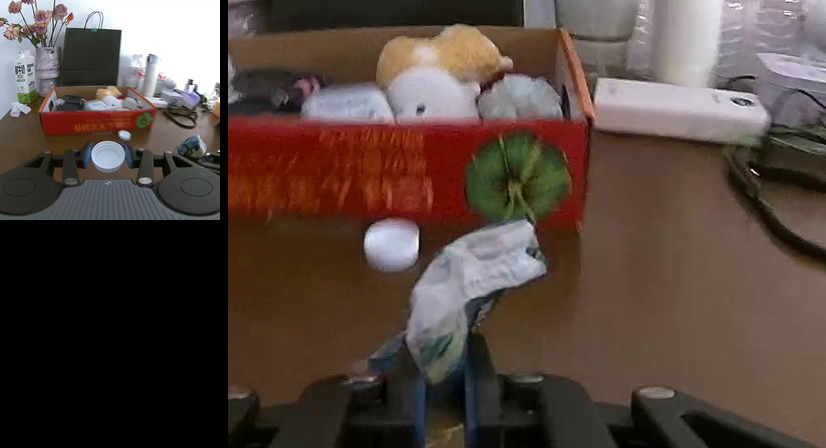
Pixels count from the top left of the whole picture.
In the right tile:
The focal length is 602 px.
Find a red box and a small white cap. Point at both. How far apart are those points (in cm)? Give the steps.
Red box: pixel (344, 175), depth ≈ 33.6 cm
Small white cap: pixel (392, 243), depth ≈ 32.2 cm
Gap in the image plane ≈ 4.7 cm
Depth gap = 33.6 - 32.2 = 1.4 cm
Total distance = √(gap in the image plane² + depth gap²) = √(4.7² + 1.4²) = 4.9 cm
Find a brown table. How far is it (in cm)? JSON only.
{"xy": [683, 337], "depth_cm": 26.1}
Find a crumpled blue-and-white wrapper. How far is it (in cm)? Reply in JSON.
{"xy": [471, 280], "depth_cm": 11.3}
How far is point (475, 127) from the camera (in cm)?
31.2
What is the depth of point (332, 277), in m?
0.32
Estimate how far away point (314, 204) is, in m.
0.35
